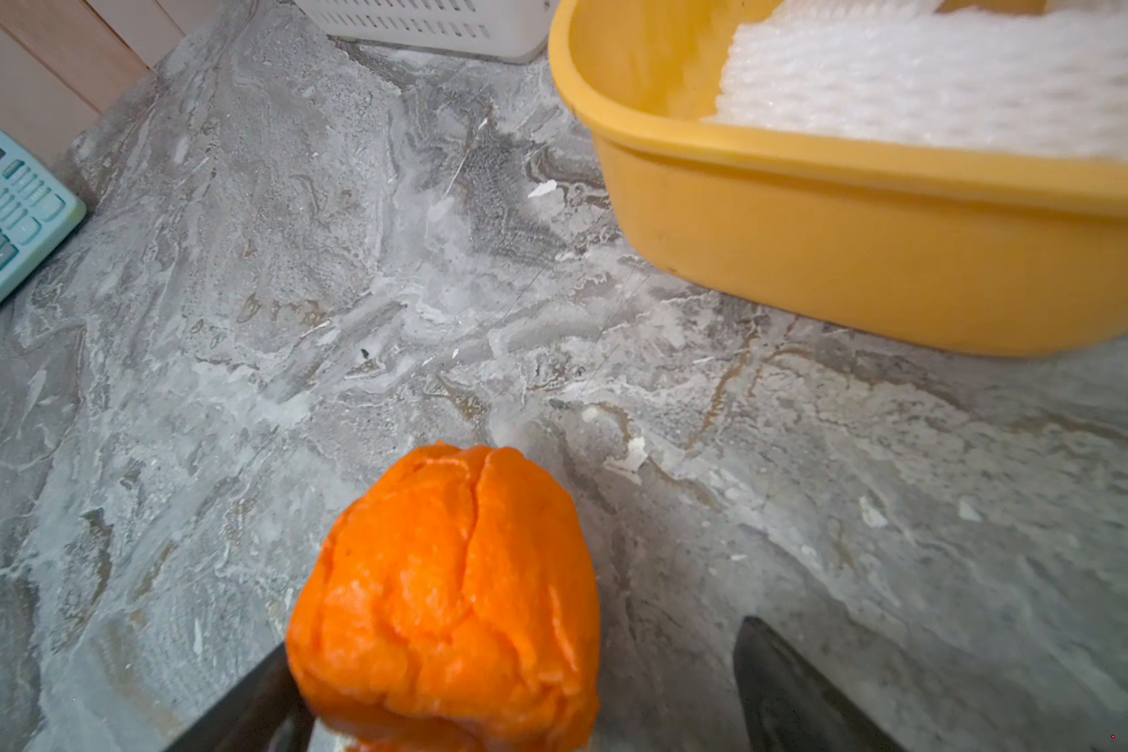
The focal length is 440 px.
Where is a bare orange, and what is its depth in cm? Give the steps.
Pixel: (448, 613)
Opposite edges: (292, 614), (599, 614)
Apparent span = 599 − 292 = 307 px
True span ≈ 5.4 cm
Distance from the camera = focal length × true span ÷ apparent span = 440 × 5.4 ÷ 307 = 7.7 cm
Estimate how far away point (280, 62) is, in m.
0.339
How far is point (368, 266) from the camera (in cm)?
21.0
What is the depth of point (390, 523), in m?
0.082
